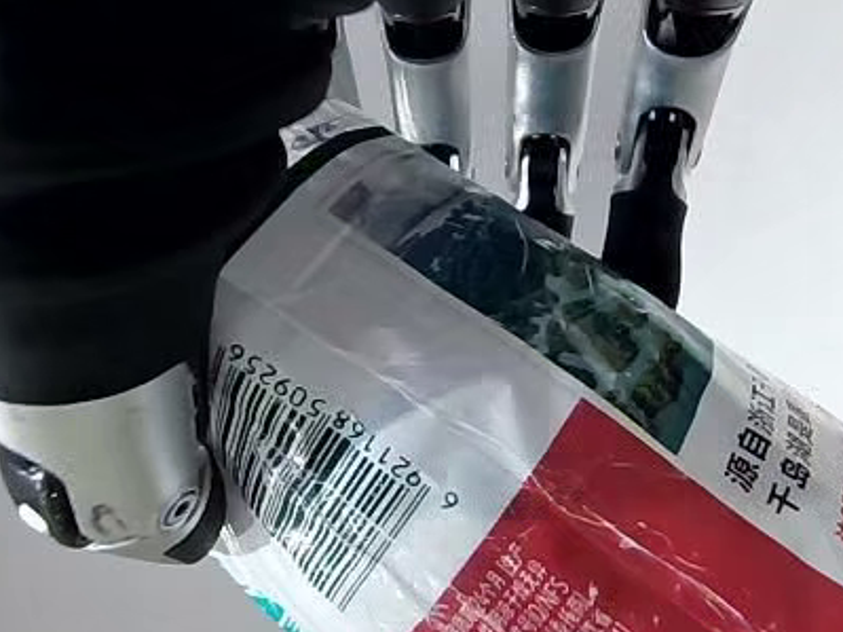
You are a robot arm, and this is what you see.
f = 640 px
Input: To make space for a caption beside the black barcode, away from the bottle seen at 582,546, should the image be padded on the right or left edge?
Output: left
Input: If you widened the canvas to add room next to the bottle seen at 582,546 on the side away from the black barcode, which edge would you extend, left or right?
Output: right
